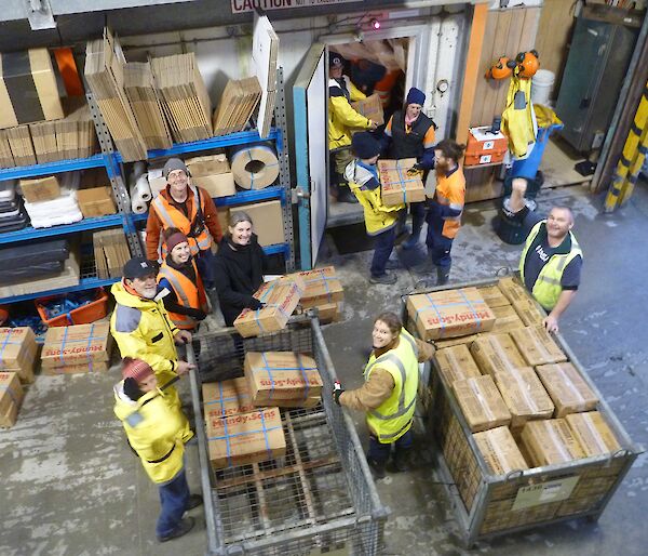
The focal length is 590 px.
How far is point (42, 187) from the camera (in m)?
5.594
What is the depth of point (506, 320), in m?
5.211
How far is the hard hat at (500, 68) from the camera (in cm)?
688.3
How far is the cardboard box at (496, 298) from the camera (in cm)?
541.8
